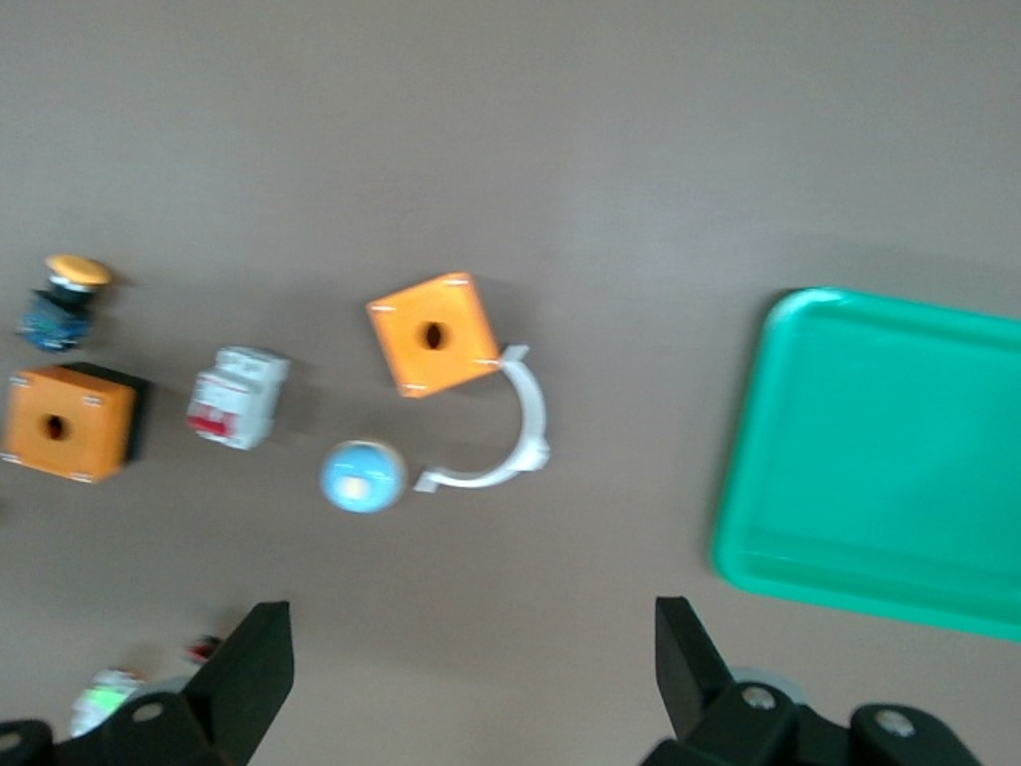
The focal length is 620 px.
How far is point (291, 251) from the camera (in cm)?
52.1
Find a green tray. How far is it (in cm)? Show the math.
Pixel: (873, 490)
Edge pixels: (863, 610), (919, 304)
Apparent size = sqrt((919 - 863)^2 + (610 - 304)^2) = 311 px
Actual size: about 26.3 cm
Distance = focal length * actual size / apparent size = 620 * 26.3 / 311 = 52.4 cm
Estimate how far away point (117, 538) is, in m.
0.573
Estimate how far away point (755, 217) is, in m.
0.501
